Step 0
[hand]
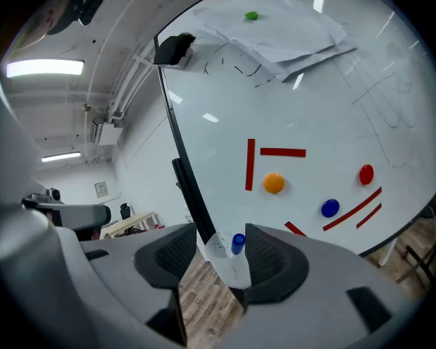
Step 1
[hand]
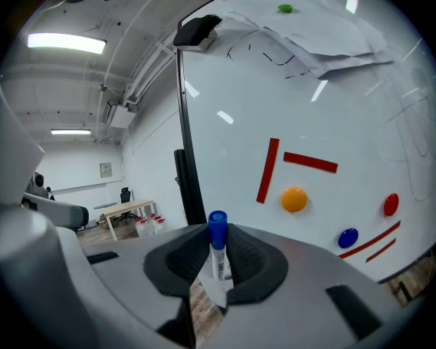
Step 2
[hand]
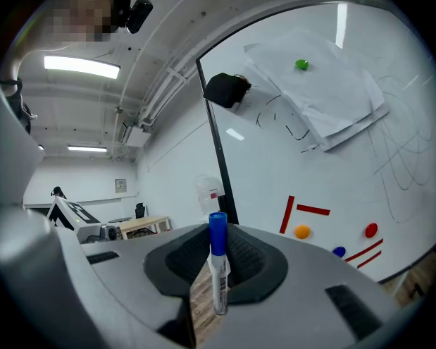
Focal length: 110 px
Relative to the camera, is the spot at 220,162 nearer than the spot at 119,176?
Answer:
Yes
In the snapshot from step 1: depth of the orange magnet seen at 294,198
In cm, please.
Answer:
About 10.1 centimetres
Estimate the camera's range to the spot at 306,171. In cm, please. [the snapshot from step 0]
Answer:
About 12.1 centimetres
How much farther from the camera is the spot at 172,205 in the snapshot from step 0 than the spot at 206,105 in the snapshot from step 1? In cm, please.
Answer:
159.2 centimetres
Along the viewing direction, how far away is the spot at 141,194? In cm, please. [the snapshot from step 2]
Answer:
About 370.1 centimetres
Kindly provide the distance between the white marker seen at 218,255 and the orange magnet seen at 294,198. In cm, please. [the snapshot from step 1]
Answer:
About 10.4 centimetres
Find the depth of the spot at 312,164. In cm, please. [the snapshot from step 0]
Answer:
About 11.6 centimetres
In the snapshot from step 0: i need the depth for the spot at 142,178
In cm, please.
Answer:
About 215.2 centimetres
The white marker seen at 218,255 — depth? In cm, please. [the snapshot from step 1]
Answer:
About 10.2 centimetres
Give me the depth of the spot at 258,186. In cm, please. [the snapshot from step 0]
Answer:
About 15.7 centimetres
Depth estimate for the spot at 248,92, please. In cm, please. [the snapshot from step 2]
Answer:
About 21.4 centimetres
